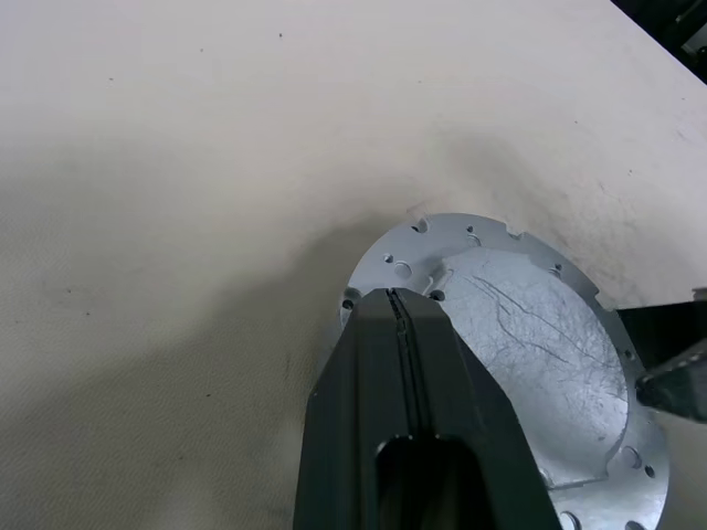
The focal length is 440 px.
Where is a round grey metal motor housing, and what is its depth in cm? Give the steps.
Position in the image: (524, 308)
Opposite edges: (383, 236), (667, 481)
Span in pixels = sqrt((667 - 383)^2 + (481 - 236)^2) = 375 px
Actual span ≈ 9.4 cm
Depth = focal length * actual span / span in pixels = 440 * 9.4 / 375 = 11.0 cm
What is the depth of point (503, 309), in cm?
11.2
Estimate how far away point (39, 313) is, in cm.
10.0
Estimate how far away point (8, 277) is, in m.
0.100
